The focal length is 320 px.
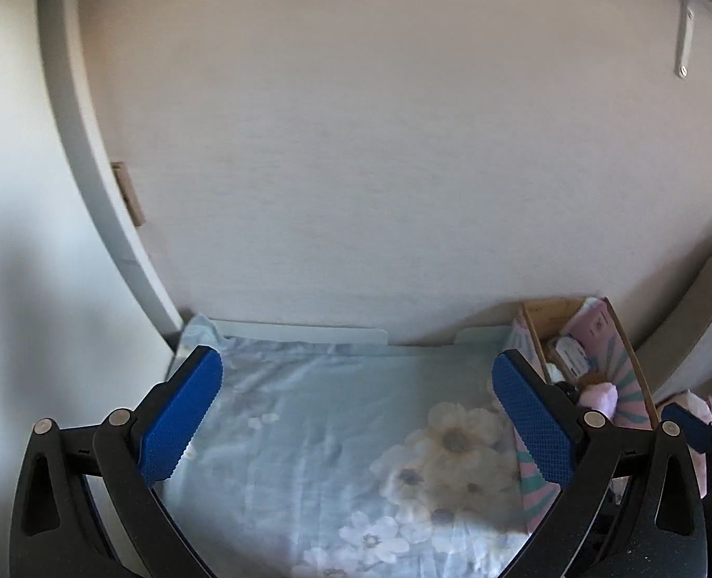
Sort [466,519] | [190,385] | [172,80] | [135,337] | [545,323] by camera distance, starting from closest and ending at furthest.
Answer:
[190,385]
[172,80]
[466,519]
[135,337]
[545,323]

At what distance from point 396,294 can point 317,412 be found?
0.545 feet

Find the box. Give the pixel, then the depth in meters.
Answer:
(619, 352), 0.320 meters

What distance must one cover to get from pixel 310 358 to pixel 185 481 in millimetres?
217

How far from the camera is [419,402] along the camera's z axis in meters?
0.35

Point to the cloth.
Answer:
[316, 440]

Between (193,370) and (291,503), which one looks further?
(291,503)

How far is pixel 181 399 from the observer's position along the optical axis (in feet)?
0.26

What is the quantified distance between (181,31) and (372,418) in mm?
422

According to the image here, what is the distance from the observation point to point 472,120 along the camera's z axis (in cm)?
24.3

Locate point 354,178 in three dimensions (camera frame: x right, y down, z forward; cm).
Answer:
(-0.2, -10.1, 28.4)

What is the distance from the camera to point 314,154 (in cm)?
26.5

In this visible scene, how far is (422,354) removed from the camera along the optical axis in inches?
15.54

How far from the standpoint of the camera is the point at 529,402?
0.08 m

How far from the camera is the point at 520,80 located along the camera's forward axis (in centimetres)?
21.2

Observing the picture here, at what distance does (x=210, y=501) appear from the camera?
0.26 meters

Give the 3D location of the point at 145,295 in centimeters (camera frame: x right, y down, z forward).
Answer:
(-26.0, 1.2, 33.9)

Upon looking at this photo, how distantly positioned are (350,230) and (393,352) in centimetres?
16.7

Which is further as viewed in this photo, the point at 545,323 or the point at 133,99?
the point at 545,323
